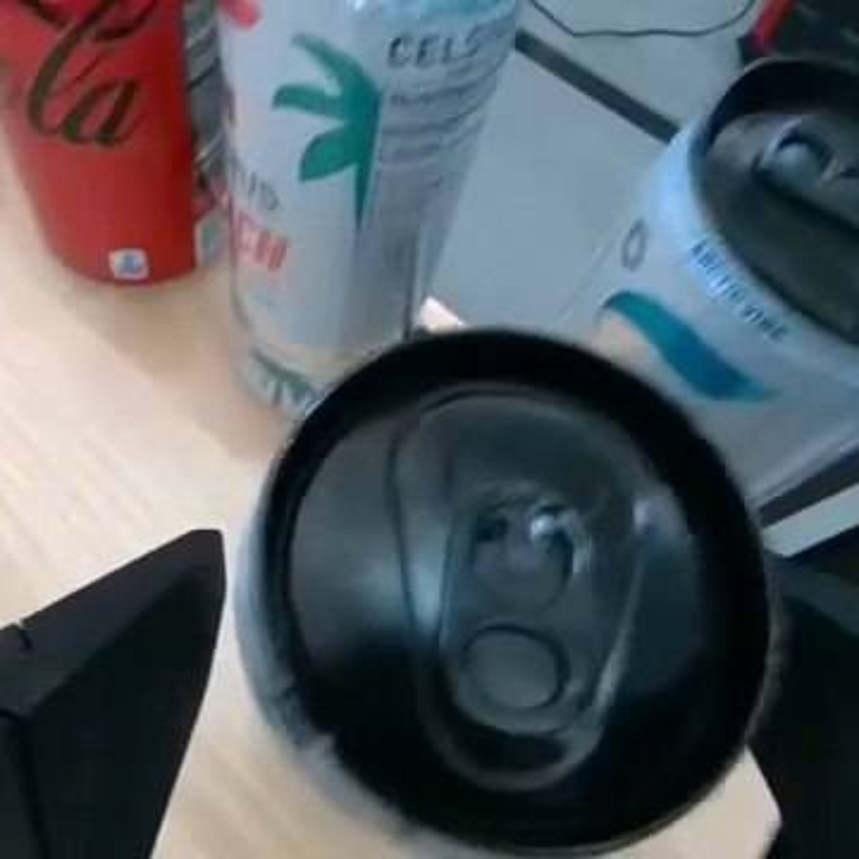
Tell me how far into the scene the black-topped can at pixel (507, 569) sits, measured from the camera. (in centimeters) ~7.9 cm
